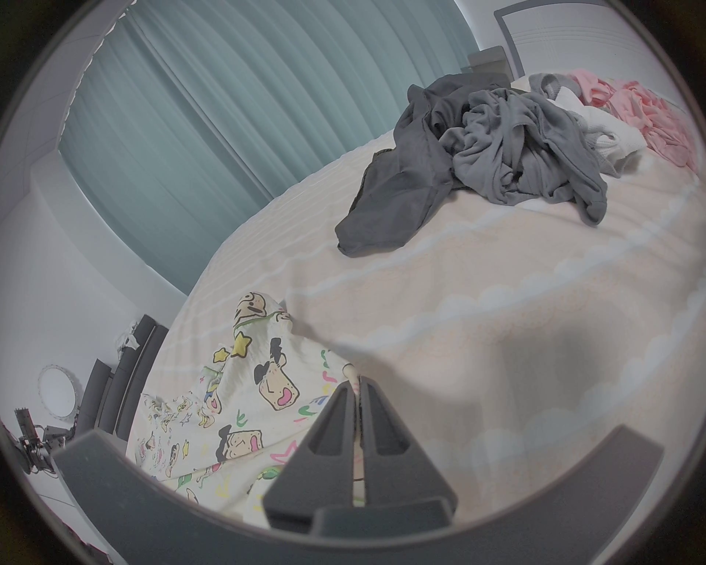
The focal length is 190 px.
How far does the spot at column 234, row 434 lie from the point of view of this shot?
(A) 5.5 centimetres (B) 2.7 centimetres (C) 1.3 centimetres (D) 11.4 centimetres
D
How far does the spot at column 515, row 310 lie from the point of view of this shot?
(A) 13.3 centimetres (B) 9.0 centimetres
B
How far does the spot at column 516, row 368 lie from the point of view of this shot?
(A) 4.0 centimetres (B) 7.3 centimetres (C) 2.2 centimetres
B
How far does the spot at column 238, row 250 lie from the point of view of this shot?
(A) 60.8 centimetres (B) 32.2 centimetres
A
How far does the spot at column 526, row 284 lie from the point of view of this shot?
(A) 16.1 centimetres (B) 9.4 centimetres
B
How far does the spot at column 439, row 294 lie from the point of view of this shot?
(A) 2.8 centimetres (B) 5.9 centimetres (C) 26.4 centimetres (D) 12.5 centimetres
D
